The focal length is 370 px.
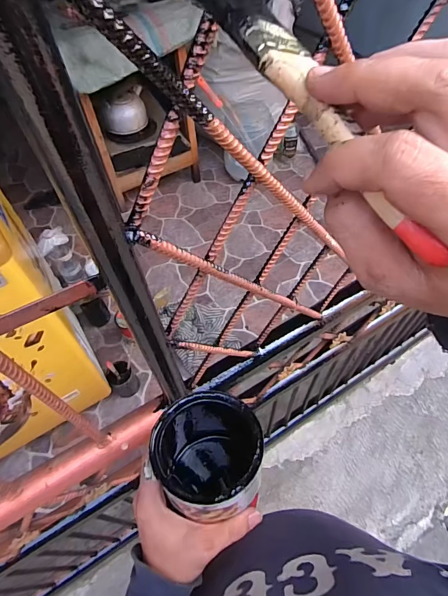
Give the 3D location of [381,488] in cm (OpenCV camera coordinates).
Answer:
(56.0, 67.5, 132.9)

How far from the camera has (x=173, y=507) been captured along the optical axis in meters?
0.347

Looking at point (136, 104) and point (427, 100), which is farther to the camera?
point (136, 104)

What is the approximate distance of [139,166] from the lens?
172.2cm

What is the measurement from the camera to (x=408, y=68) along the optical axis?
0.126 meters

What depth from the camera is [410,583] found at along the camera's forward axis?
25.2 centimetres

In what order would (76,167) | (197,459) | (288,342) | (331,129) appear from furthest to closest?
(288,342)
(197,459)
(76,167)
(331,129)

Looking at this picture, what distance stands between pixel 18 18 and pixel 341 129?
0.466 feet

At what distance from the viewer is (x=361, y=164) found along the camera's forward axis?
0.420ft

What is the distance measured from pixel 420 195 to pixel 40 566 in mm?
1396

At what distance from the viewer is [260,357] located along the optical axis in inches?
23.26

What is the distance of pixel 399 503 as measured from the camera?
1.330 m

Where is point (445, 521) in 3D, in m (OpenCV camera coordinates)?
(0.818, 0.825, 1.382)

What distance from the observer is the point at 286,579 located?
298mm

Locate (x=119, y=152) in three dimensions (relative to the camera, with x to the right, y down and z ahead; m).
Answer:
(-0.447, -0.627, 1.608)

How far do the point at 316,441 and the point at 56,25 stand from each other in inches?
66.02

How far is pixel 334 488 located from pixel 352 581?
1.176m

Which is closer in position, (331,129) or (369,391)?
(331,129)

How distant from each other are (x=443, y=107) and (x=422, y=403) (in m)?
1.546

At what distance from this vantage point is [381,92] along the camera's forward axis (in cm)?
13.3

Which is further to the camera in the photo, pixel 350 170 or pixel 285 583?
pixel 285 583

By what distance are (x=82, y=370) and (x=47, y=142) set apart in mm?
1006

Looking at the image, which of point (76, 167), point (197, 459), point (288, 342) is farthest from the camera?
point (288, 342)
